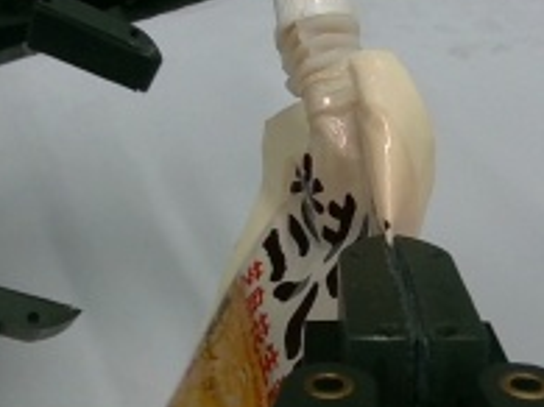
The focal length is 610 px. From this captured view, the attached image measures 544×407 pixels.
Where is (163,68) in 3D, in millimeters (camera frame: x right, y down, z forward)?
(-59, -74, 351)

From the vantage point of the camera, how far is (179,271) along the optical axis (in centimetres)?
26.2

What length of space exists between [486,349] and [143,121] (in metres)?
0.28

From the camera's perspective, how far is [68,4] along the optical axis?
0.684 ft

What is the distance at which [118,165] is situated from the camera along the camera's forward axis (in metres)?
0.31

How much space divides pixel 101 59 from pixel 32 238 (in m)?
0.10

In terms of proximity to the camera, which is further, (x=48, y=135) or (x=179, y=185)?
(x=48, y=135)

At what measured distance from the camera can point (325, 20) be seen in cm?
11.4

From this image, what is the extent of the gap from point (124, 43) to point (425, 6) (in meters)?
0.21

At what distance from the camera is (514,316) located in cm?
22.9

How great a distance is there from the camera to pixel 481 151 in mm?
285

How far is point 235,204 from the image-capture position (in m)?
0.28

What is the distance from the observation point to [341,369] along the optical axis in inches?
2.75

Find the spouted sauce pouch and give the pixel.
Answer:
(305, 291)

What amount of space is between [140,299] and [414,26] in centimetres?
21.8

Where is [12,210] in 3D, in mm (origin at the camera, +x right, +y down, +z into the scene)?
(-120, 4, 296)

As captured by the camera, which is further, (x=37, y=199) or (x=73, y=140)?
(x=73, y=140)

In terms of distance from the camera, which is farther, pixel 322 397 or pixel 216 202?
pixel 216 202
